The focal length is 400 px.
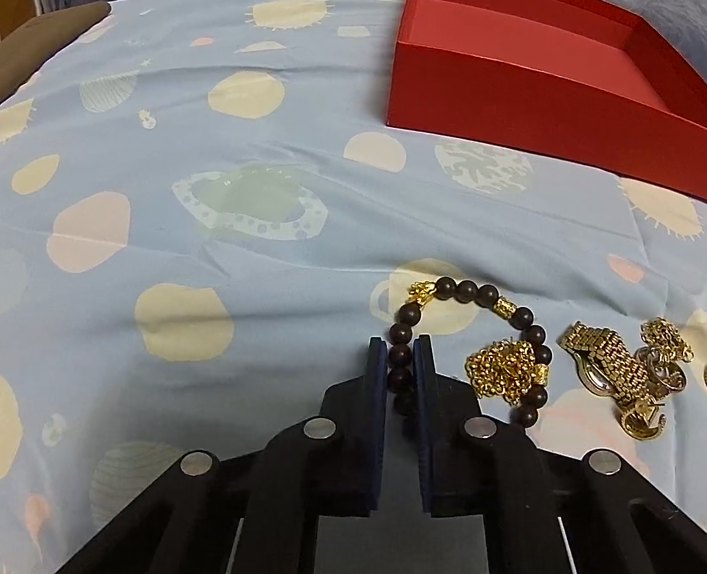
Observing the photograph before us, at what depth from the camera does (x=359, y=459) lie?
7.0 cm

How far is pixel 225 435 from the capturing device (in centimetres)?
11.3

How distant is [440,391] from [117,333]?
0.111 meters

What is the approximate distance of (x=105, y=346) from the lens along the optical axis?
12.3 cm

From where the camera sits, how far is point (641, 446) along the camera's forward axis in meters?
0.111

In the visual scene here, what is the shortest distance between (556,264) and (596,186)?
7.7 centimetres

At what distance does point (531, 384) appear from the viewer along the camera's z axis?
0.122m

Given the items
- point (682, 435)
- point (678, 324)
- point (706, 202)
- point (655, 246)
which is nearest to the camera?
point (682, 435)

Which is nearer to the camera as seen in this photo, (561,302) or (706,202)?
(561,302)

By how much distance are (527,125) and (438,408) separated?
158 mm

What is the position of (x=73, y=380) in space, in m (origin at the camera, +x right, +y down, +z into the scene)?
(-0.101, 0.035, 0.115)

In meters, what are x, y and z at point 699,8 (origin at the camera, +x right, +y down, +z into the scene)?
(0.926, -0.754, 0.568)

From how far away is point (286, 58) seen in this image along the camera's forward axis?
226 millimetres

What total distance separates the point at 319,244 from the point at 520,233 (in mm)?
80

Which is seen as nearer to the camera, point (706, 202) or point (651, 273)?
point (651, 273)

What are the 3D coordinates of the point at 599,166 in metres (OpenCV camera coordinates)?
(0.138, -0.067, 0.187)

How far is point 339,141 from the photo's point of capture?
18.4 centimetres

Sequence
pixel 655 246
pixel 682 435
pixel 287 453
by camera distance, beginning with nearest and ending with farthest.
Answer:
pixel 287 453 < pixel 682 435 < pixel 655 246

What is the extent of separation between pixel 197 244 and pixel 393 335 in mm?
82

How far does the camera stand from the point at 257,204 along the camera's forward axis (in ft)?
0.516

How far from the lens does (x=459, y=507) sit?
62mm

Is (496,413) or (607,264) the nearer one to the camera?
(496,413)

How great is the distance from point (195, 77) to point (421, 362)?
215mm
